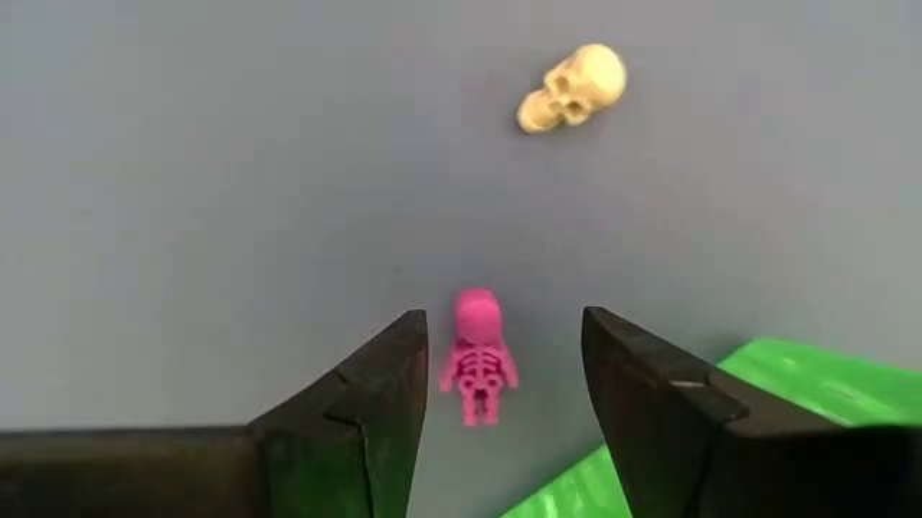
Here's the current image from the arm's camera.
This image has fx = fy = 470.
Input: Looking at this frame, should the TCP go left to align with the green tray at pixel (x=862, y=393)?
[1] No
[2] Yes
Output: [1] No
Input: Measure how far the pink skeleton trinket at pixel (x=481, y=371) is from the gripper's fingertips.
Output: 0.012 metres
